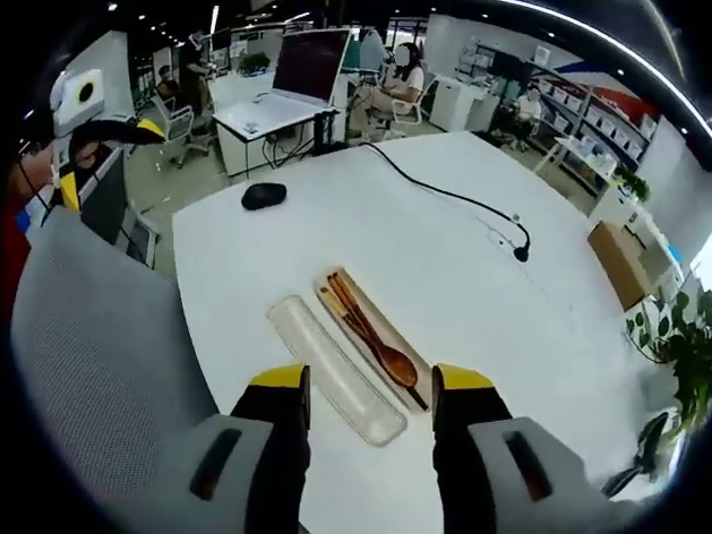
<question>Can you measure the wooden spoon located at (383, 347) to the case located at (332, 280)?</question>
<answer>4.9 inches</answer>
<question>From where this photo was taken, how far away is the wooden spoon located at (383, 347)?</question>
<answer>11.4 inches</answer>
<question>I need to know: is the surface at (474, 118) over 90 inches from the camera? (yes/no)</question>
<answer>yes</answer>
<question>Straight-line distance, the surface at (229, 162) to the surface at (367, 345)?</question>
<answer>83.6 inches</answer>
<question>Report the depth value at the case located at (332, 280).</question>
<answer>13.9 inches</answer>
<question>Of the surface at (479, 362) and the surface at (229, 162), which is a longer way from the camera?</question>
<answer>the surface at (229, 162)</answer>
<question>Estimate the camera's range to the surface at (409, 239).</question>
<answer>16.9 inches</answer>
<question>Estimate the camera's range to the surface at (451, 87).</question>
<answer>101.0 inches</answer>
